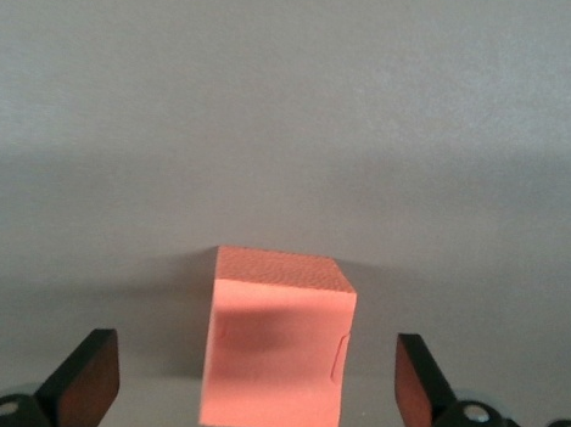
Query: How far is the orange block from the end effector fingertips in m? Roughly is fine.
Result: That's about 0.03 meters.
